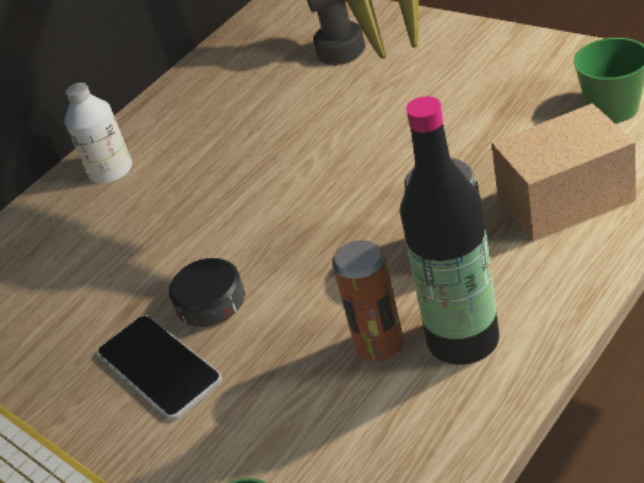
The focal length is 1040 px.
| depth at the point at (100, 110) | 139 centimetres |
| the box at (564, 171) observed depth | 114 centimetres |
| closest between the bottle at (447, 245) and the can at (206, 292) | the bottle |
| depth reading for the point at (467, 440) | 102 centimetres |
